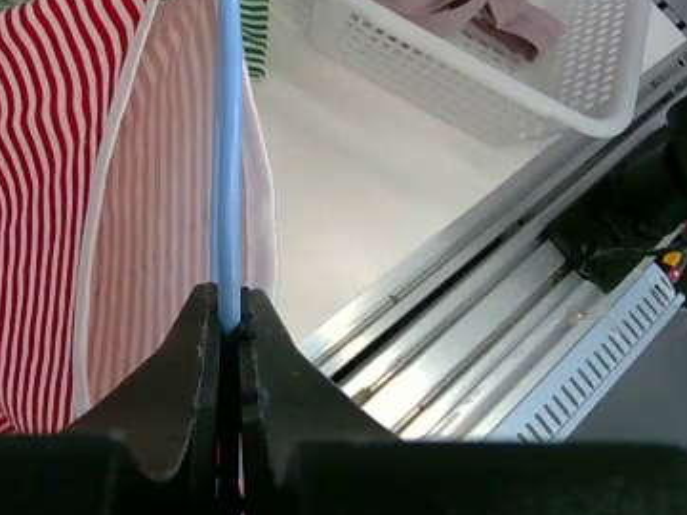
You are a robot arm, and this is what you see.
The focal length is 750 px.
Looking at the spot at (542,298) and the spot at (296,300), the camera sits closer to the spot at (296,300).
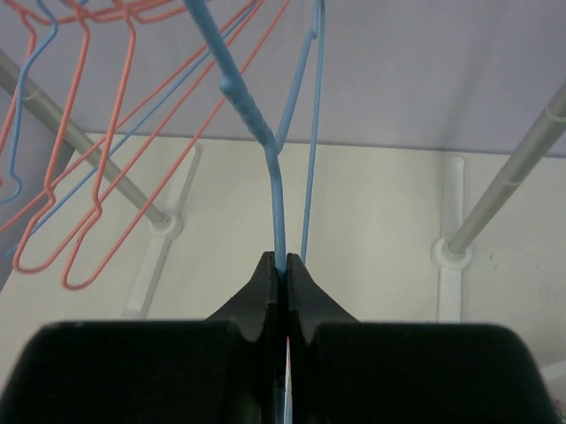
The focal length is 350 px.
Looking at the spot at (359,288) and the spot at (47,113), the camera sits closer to the spot at (47,113).
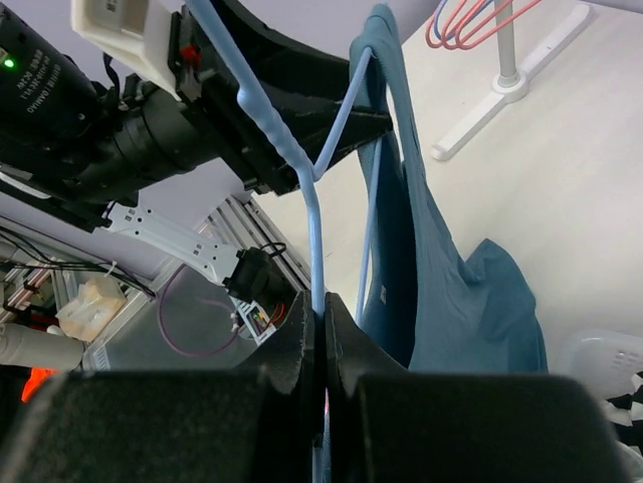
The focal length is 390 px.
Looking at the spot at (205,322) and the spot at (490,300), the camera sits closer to the spot at (490,300).
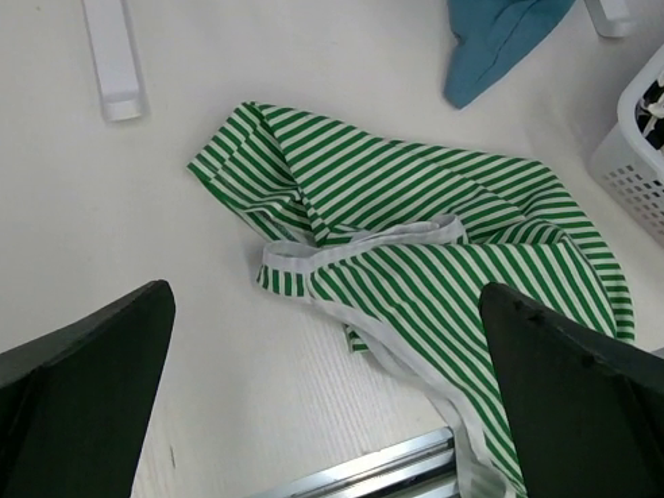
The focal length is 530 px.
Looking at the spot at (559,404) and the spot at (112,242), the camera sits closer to the spot at (559,404).
